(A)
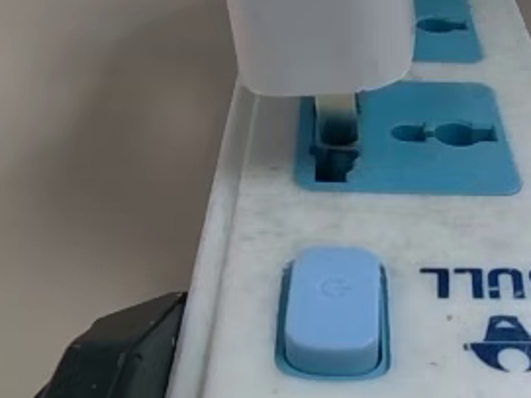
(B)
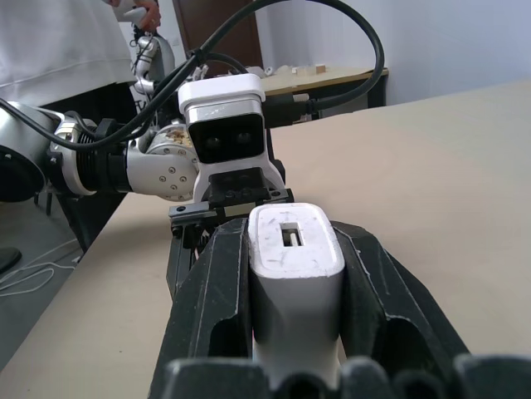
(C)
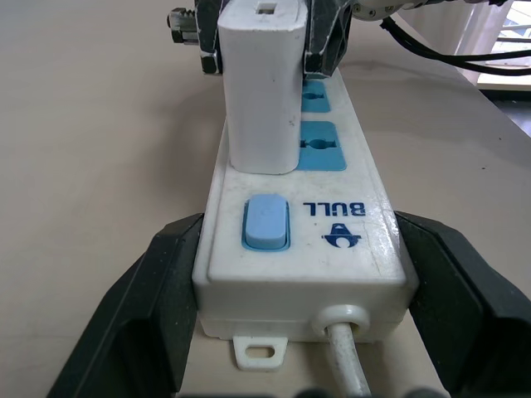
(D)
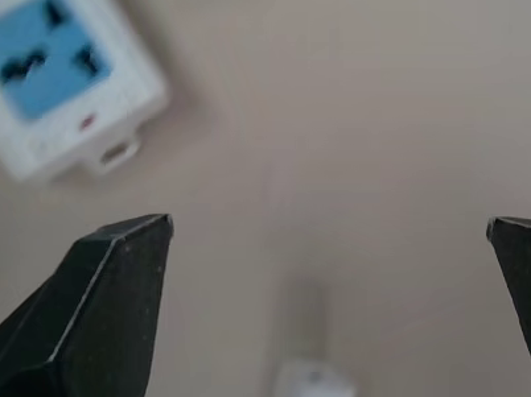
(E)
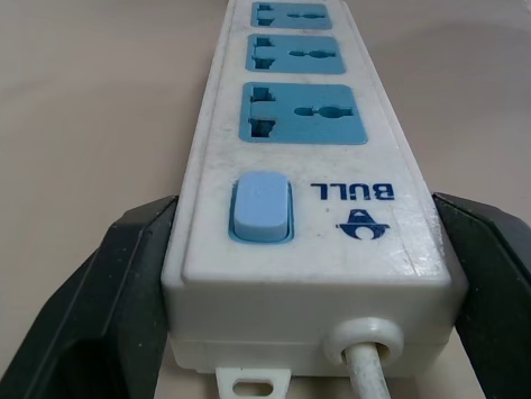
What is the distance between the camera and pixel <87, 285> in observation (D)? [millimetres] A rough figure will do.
Approx. 69 mm

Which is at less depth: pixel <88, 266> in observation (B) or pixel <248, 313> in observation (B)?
Pixel <248, 313> in observation (B)

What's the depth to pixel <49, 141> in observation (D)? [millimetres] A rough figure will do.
Approx. 182 mm

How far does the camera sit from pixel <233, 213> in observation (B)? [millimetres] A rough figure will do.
Approx. 191 mm

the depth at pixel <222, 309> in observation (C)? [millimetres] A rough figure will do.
Approx. 86 mm

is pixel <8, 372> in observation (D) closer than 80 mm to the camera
Yes

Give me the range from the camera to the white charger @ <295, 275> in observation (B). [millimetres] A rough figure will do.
Approx. 69 mm

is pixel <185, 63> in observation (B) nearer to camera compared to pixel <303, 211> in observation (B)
No

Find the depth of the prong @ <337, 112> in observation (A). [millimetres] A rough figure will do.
Approx. 113 mm

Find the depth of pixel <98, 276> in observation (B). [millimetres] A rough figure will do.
Approx. 311 mm

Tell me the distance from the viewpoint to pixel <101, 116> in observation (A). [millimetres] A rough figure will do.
Approx. 193 mm

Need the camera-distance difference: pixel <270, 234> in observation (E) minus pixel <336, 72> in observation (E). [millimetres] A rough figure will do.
Approx. -58 mm

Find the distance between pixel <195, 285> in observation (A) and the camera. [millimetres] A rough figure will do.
Approx. 100 mm

